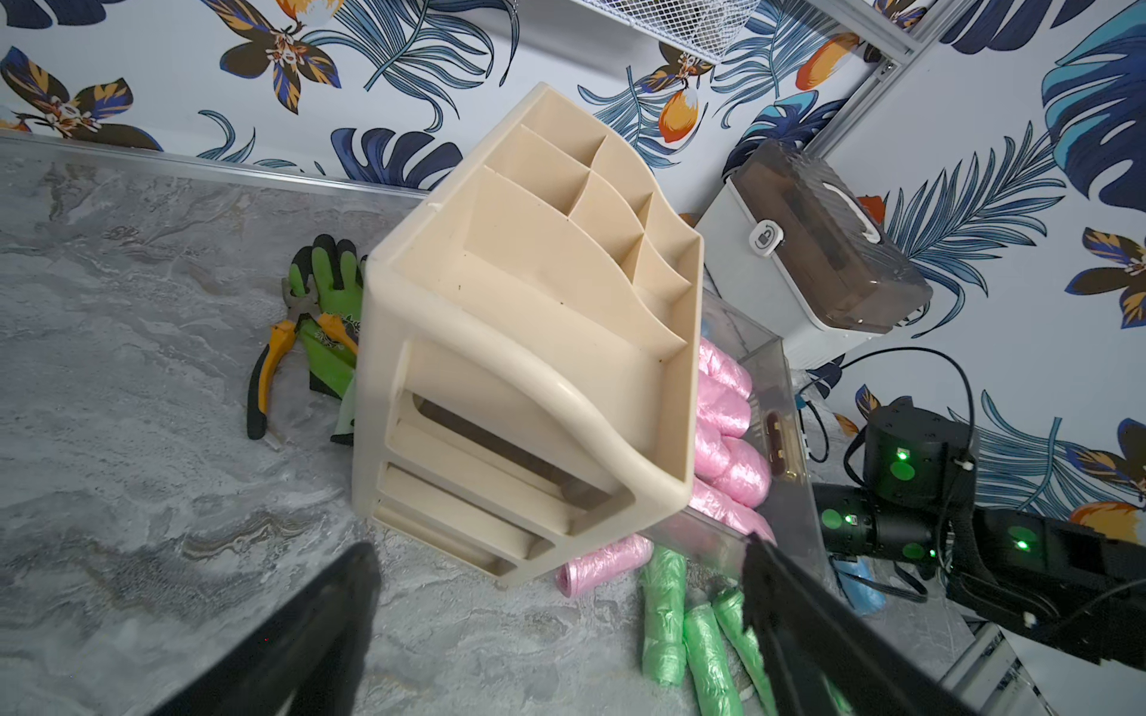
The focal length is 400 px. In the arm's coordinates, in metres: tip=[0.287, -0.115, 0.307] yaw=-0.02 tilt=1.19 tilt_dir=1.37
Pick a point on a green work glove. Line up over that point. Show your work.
Green work glove: pixel (329, 291)
Where the gripper would land: (406, 650)
Offset right in the image ~ -0.149 m
Offset up in the image ~ 0.280 m
Image right, in the arm's axes = (cos(yaw), sin(yaw)) = (cos(-0.02), sin(-0.02)) = (1.000, -0.020)
Image up, in the arm's axes = (-sin(yaw), cos(yaw)) = (0.020, 1.000)
Move = offset right * image right + offset up * image up = -0.149 * (1.000, -0.020) + 0.280 * (0.020, 1.000) = (-0.143, 0.283) m
New position = tip + move = (0.287, -0.115) + (-0.143, 0.283) = (0.144, 0.168) m
Distance to move = sqrt((-0.143)**2 + 0.283**2) = 0.317 m
Lined up to begin with (within 0.02 m)? 0.317 >= 0.02, so no
